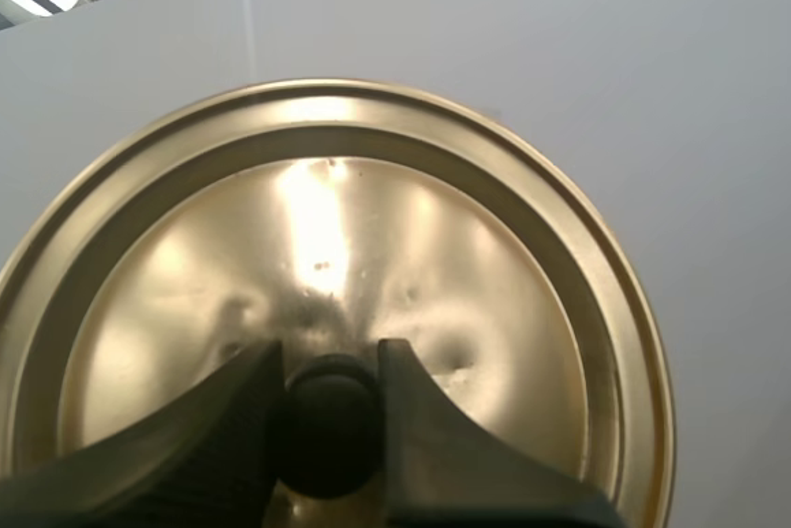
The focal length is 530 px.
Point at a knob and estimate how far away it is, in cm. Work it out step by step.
Location: (329, 430)
Endpoints: (325, 356), (325, 498)
Span in pixels = 498 - 356 = 142 px
Actual span ~ 2.9 cm
Depth = focal length * actual span / span in pixels = 530 * 2.9 / 142 = 10.8 cm
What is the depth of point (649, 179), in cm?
33.9
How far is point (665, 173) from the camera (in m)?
0.34
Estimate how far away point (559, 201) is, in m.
0.14
